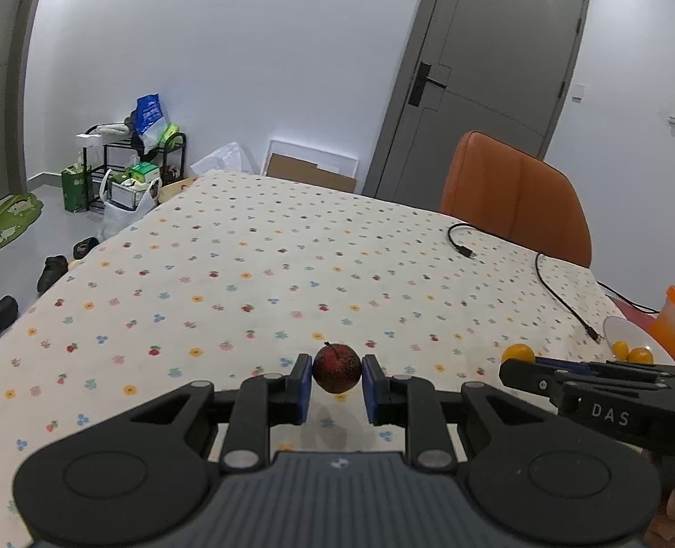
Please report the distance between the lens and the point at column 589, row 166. About 1.094 meters
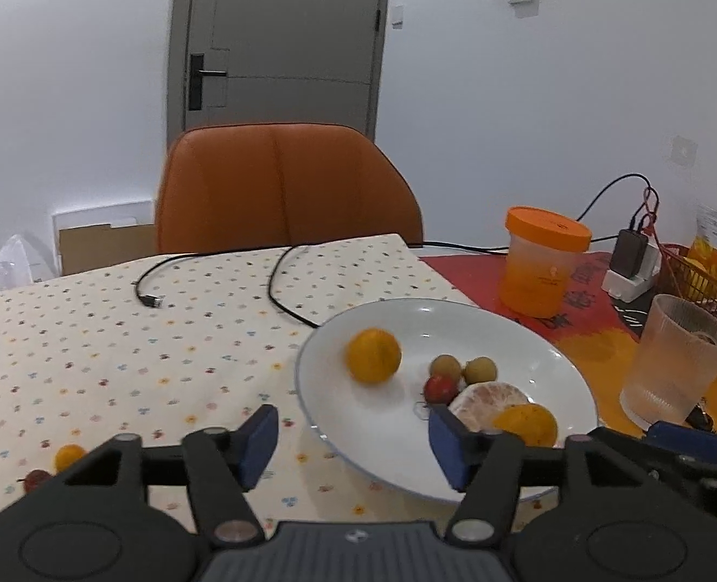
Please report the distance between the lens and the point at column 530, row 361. About 0.299 meters
